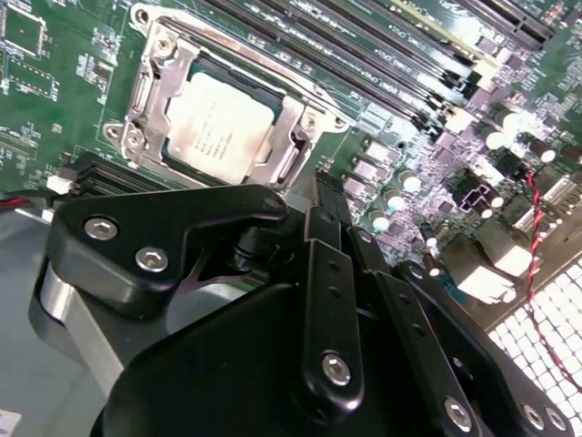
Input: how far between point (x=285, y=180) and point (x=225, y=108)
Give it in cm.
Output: About 4.4 cm apart.
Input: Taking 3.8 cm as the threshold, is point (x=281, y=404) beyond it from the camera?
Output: Yes.
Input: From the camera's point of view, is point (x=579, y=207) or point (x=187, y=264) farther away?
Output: Probably point (x=579, y=207).
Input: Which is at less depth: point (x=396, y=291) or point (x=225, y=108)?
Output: Point (x=396, y=291) sits closer.
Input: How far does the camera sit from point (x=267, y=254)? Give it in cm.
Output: It's 11.1 cm away.
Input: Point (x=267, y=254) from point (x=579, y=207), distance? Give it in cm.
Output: I get 15.1 cm.
